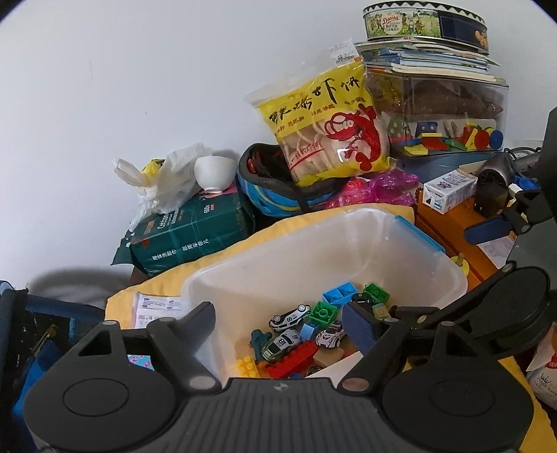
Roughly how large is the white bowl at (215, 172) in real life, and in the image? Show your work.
Real size ≈ 8.4 cm
Edge pixels: (194, 174), (235, 174)
Size in pixels = 235 - 194 = 41 px
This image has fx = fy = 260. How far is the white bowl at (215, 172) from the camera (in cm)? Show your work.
Distance = focal length · real size / size in pixels = 260 · 8.4 / 41 = 53.3 cm
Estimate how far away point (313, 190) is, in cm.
48.1
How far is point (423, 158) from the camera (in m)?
0.395
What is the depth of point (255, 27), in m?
0.386
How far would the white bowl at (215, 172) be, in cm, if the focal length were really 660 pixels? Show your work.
Distance = focal length · real size / size in pixels = 660 · 8.4 / 41 = 135.2 cm
